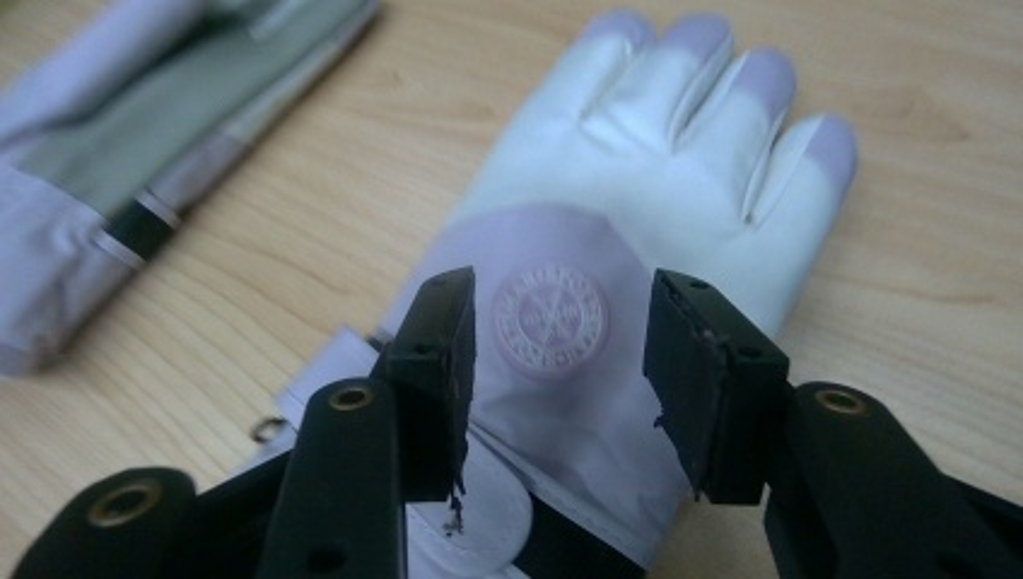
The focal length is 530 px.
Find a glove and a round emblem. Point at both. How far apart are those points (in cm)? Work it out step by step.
Glove: pixel (133, 117), depth ≈ 20.6 cm
Round emblem: pixel (548, 305), depth ≈ 14.2 cm
Gap in the image plane ≈ 17.5 cm
Depth gap = 20.6 - 14.2 = 6.4 cm
Straight-line distance = √(gap in the image plane² + depth gap²) = √(17.5² + 6.4²) = 18.6 cm
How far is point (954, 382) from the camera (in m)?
0.151
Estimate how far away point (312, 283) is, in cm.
19.6
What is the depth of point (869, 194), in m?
0.181
